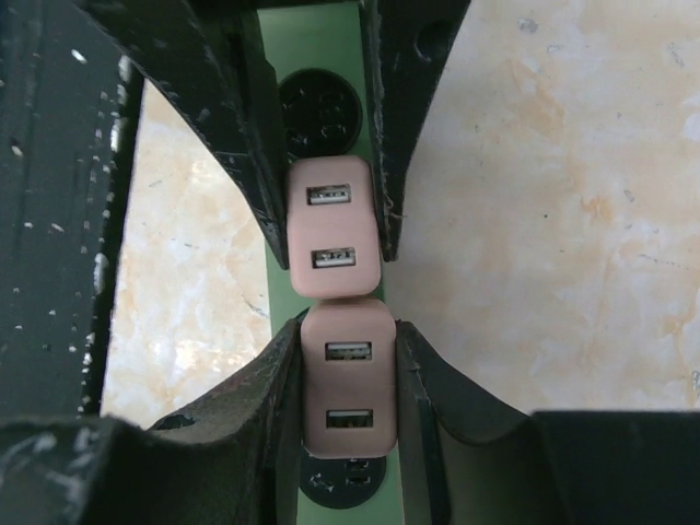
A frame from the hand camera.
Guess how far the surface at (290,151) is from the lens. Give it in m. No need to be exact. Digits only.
0.18
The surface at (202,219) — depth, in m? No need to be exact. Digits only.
0.22
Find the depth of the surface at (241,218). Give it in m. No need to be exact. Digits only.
0.22
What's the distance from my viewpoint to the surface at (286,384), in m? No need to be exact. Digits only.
0.09
